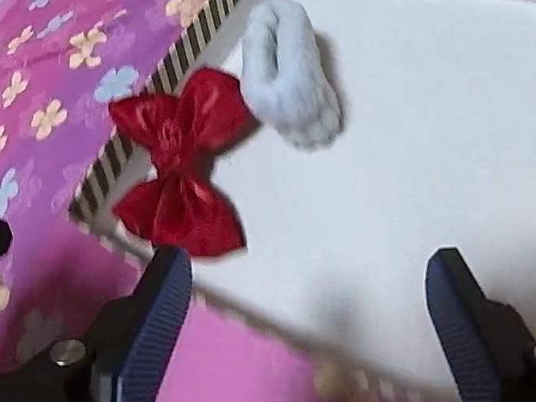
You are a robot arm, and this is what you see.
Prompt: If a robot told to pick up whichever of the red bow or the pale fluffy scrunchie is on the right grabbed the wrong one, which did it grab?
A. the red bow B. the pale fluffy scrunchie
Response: A. the red bow

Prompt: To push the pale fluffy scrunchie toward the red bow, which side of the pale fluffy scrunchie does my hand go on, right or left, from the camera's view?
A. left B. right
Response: B. right

